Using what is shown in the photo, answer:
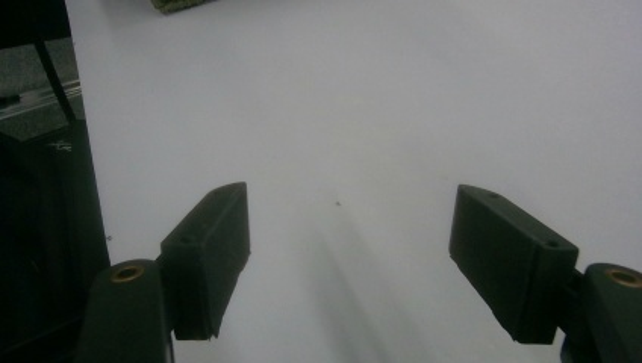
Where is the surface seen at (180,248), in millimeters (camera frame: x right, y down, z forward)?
(-29, 14, 69)

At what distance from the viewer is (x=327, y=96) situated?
24.6cm

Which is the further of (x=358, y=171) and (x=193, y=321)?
(x=358, y=171)

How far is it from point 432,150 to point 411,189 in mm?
35

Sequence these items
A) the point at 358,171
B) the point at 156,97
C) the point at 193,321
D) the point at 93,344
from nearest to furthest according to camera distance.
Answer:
1. the point at 93,344
2. the point at 193,321
3. the point at 358,171
4. the point at 156,97

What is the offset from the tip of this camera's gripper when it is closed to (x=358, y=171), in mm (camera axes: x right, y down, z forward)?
(15, -13, 98)

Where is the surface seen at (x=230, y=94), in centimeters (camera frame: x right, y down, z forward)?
(-6.7, -6.5, 24.7)

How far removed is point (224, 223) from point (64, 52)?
1585 millimetres

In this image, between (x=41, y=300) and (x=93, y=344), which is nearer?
(x=93, y=344)

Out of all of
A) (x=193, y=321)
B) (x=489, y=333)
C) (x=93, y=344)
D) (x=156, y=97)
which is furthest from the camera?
(x=156, y=97)

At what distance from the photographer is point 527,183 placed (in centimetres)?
20.4

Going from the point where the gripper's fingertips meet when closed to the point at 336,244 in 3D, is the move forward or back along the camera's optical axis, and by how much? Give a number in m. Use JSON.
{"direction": "forward", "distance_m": 0.072}

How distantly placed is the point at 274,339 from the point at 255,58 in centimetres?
21.1

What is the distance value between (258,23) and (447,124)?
0.616ft

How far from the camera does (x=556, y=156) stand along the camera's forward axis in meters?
0.215

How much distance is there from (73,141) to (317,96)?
0.257 m

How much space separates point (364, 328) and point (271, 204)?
8.5 cm

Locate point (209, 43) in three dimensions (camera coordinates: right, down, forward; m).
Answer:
(-0.094, -0.118, 0.279)

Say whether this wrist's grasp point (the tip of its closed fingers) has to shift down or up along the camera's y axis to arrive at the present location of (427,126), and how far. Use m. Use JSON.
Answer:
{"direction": "up", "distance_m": 0.045}

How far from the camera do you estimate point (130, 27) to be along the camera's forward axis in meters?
0.290

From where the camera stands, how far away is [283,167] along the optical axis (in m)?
0.212

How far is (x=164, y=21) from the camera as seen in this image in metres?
0.295

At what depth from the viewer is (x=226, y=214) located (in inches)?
3.30

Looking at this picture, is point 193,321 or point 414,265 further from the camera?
point 414,265

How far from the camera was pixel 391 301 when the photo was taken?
16.8 cm

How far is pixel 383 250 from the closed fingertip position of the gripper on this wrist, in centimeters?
8.1

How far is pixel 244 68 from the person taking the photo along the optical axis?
0.860ft
